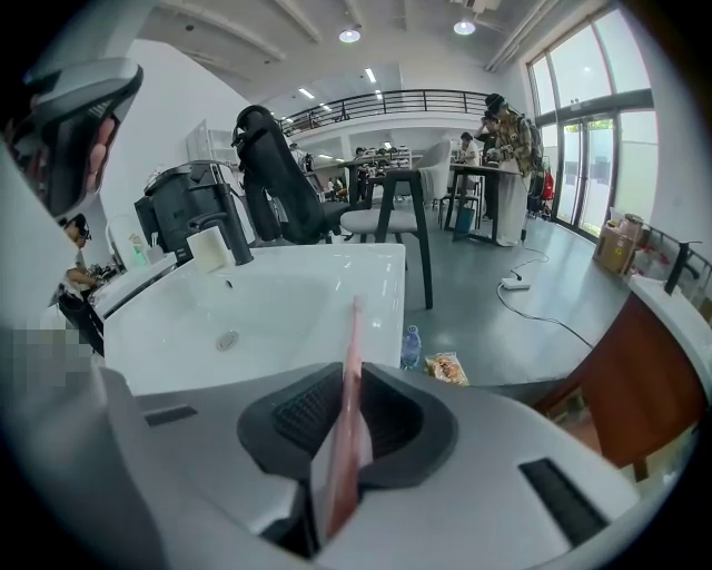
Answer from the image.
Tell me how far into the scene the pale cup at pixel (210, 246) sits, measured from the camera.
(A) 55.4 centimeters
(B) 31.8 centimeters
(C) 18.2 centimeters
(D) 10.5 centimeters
(B)
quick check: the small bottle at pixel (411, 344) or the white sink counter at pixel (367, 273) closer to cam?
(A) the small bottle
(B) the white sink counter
(B)
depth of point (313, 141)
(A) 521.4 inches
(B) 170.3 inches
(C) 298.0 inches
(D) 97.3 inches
(B)
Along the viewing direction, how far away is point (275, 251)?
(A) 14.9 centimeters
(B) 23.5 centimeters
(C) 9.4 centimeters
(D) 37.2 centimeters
(D)
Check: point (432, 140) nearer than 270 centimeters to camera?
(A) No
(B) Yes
(A)
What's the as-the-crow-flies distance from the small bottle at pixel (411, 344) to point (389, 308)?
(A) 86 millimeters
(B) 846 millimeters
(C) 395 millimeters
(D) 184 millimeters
(C)
